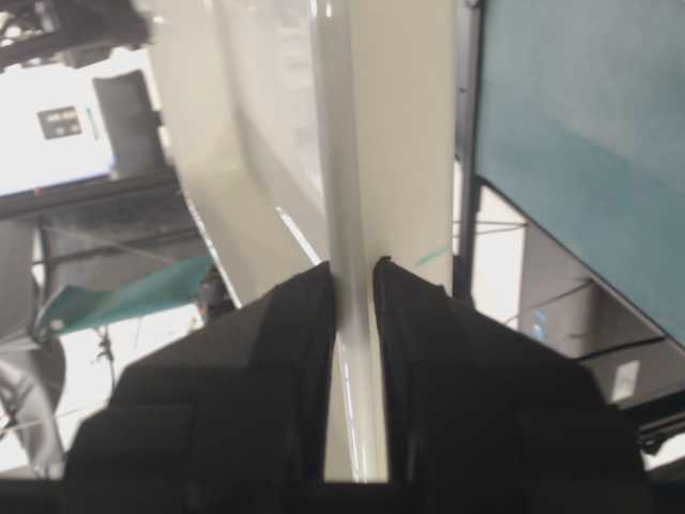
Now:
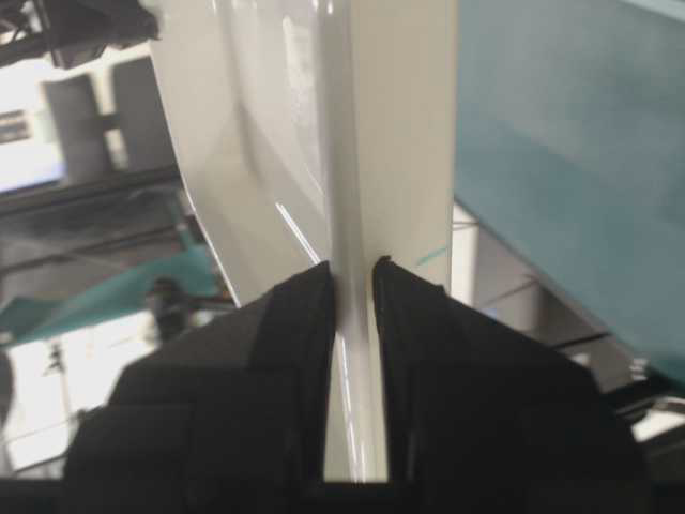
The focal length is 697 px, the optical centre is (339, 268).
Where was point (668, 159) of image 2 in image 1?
out of view
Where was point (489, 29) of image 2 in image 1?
[548, 28]
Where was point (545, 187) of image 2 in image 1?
[601, 187]
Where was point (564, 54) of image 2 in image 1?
[626, 53]
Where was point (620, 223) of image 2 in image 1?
[679, 224]
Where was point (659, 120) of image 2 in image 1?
out of view
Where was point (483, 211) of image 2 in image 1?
[534, 212]
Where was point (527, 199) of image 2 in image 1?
[582, 199]
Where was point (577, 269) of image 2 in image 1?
[632, 270]
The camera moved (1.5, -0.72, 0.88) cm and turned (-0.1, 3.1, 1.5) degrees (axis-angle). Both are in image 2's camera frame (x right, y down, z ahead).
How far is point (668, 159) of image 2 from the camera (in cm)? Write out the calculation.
Match in image 1: out of view, so can't triangulate
Estimated depth ≈ 53.5 cm
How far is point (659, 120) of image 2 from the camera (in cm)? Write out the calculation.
Match in image 1: out of view, so can't triangulate
Estimated depth ≈ 53.2 cm
